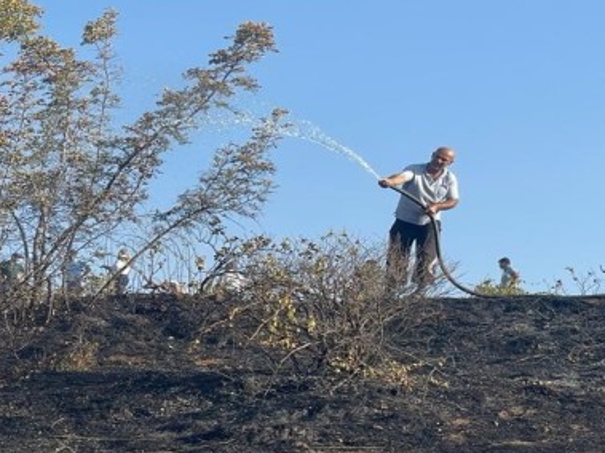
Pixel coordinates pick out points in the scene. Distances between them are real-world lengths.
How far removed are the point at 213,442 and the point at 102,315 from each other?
320 centimetres

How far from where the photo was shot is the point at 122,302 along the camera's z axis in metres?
12.2

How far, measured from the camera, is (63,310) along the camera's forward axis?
1172 cm

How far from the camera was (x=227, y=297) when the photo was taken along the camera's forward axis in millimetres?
11800

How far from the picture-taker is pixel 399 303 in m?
10.3

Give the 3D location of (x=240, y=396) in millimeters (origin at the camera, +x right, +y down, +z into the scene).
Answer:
(-378, 1036, 9748)

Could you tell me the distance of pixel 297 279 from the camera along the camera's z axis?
32.7 feet

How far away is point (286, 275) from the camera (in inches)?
397

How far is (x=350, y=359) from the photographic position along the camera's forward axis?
32.3ft

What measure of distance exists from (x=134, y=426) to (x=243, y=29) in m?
3.10

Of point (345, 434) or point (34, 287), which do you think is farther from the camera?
point (34, 287)

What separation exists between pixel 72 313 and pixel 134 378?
5.24 ft

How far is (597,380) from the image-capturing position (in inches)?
416

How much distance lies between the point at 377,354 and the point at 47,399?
6.81 ft

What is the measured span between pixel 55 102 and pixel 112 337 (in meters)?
1.79

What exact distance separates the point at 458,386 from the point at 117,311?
9.96ft

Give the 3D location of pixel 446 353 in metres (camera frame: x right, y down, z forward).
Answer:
(1.03, 0.91, 11.37)

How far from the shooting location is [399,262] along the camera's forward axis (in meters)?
10.4

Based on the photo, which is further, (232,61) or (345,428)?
(232,61)

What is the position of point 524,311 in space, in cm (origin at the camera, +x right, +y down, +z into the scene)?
(175, 68, 1248)

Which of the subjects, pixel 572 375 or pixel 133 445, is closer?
pixel 133 445
